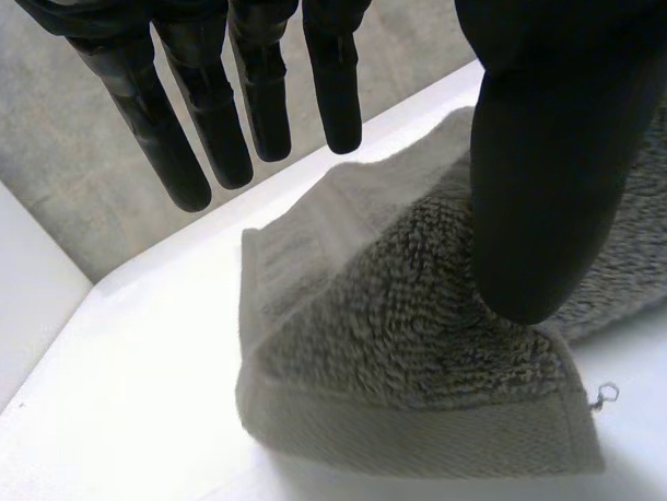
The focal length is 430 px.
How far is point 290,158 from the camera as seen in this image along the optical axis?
0.67 m

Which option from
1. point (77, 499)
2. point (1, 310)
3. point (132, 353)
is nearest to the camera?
point (77, 499)

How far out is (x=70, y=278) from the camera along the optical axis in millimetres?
609

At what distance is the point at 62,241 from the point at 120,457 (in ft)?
1.69

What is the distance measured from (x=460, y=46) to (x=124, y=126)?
0.52 metres

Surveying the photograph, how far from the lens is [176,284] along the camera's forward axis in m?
0.45

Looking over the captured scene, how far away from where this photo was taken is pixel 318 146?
0.67 meters

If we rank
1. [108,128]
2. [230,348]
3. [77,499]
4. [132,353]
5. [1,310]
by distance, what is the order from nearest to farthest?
[77,499], [230,348], [132,353], [1,310], [108,128]

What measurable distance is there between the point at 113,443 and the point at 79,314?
1.173 feet

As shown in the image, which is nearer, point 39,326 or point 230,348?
point 230,348

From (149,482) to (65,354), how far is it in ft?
0.98

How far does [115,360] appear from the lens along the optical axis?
0.35m

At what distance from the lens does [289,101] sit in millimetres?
641

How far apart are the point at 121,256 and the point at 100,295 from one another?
10.5 centimetres

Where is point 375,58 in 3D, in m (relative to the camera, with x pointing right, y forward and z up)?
(0.063, 0.645, 0.288)

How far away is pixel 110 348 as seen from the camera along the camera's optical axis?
0.38 metres

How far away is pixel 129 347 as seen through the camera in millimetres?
363

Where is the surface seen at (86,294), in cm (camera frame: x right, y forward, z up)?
(-35.7, 61.9, -6.4)

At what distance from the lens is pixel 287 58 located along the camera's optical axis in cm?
62.0

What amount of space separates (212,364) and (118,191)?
0.46 meters

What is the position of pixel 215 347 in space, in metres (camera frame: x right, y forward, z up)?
(-0.079, 0.287, -0.065)

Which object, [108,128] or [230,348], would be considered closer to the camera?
[230,348]

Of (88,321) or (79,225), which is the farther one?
(79,225)
